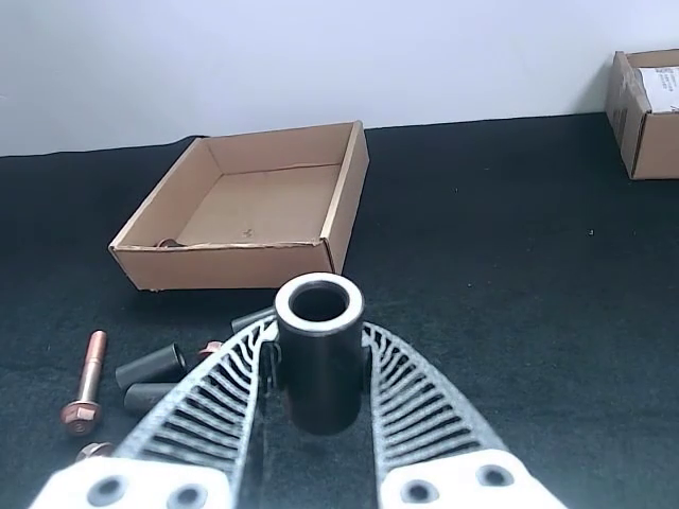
For a two-finger grasp, how wide is the sleeve at pixel (318, 374)?
Answer: Around 2.0 cm.
How far from the camera would you say the sleeve at pixel (318, 374) is?
Answer: Around 10.9 cm.
